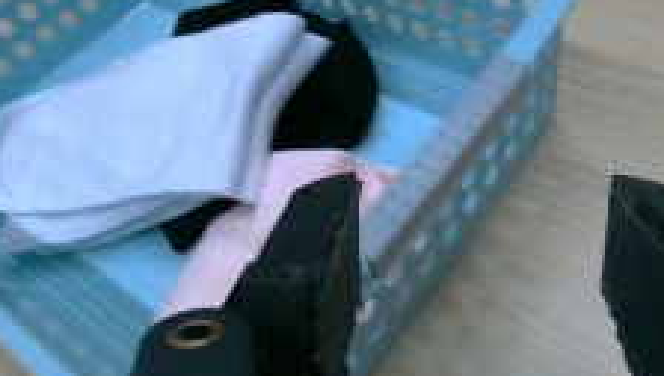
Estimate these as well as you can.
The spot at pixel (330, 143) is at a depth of 28.8 cm.
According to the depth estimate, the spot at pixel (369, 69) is 30.1 cm from the camera.
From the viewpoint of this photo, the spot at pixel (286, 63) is 28.2 cm away.
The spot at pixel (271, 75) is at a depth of 27.6 cm.
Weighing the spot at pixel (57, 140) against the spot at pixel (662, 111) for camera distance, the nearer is the spot at pixel (662, 111).
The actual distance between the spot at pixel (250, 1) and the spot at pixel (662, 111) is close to 21.2 cm.
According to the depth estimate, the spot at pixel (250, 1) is 34.5 cm from the camera.
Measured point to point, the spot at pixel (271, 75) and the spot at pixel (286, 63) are 1.0 cm apart.
